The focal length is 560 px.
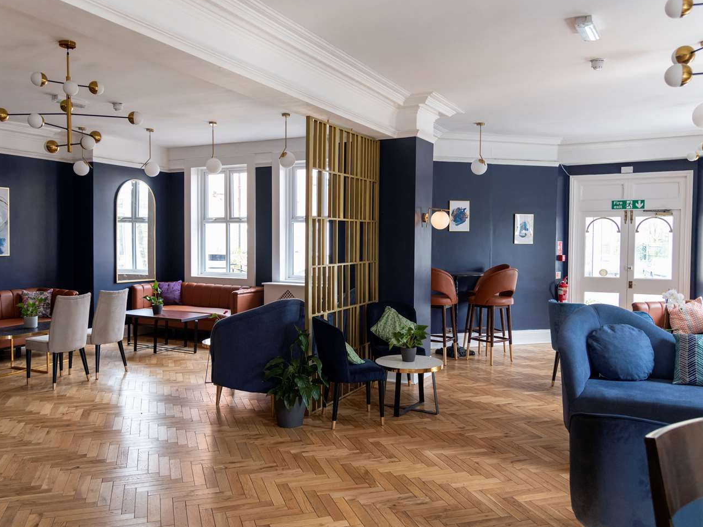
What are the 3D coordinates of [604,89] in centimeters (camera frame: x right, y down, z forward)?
(248, -171, 561)

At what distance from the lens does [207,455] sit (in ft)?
13.0

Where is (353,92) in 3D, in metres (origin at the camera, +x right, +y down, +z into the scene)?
(0.01, -1.53, 5.05)

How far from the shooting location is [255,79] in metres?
3.76

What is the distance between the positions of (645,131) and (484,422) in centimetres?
519

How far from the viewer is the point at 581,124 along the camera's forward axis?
7.39 metres

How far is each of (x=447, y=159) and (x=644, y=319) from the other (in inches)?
164

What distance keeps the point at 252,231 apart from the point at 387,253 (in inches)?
131

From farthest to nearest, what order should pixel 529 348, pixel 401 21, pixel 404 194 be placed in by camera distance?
pixel 529 348 > pixel 404 194 > pixel 401 21

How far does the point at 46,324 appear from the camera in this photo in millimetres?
6238

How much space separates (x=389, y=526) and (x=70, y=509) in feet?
5.89

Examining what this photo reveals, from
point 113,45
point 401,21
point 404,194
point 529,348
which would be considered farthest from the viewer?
point 529,348

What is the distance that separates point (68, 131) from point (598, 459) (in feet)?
14.0

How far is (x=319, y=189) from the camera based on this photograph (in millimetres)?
4998

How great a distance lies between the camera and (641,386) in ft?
13.2

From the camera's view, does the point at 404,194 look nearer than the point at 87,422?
No

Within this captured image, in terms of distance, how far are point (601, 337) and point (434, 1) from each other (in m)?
2.68

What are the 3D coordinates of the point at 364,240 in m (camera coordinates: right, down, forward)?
(0.13, -0.25, 5.93)

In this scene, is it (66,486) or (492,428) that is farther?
(492,428)

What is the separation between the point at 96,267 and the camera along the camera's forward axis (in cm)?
822

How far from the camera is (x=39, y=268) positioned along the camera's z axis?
8.09 metres

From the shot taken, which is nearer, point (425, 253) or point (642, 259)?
point (425, 253)

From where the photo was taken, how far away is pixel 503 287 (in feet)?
23.2
